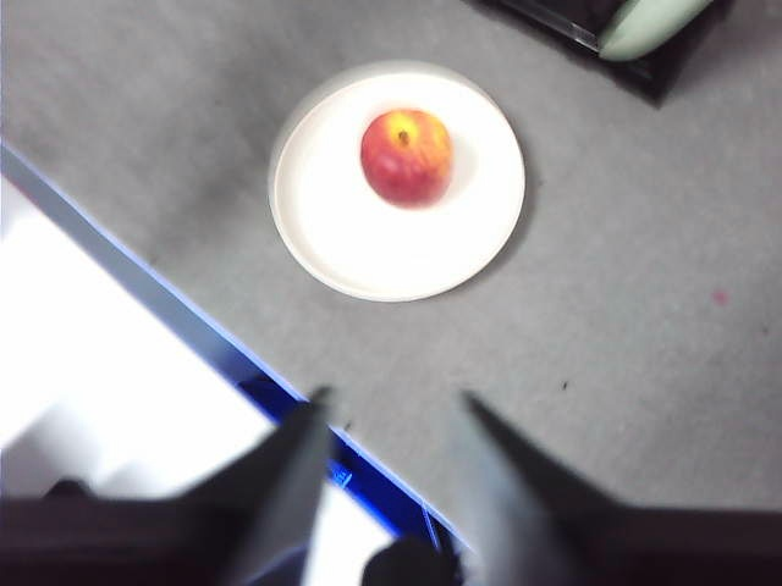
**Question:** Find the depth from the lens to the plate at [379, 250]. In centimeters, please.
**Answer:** 44.4 cm

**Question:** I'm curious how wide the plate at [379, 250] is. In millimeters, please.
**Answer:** 204 mm

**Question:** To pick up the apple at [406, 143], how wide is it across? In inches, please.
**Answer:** 2.6 in

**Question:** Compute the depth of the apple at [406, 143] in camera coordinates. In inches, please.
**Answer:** 15.4 in

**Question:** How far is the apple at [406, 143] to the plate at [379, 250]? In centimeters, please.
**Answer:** 9.2 cm

